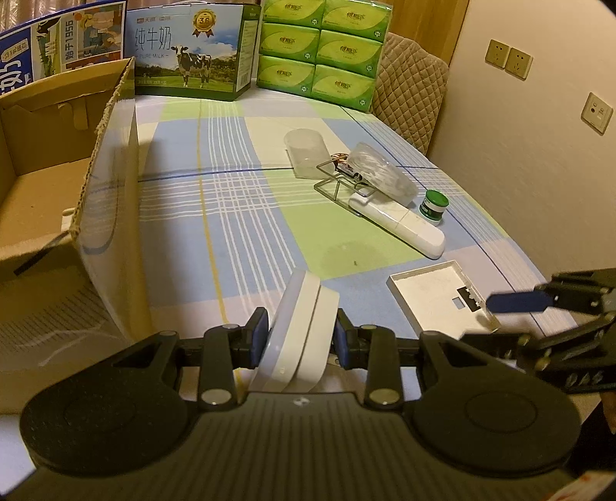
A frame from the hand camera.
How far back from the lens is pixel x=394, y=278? 243 mm.
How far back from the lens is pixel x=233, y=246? 243 mm.
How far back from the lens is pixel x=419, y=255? 274 mm.
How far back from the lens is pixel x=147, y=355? 76 mm.
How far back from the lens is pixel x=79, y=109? 250 mm.
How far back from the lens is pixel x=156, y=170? 306 mm.
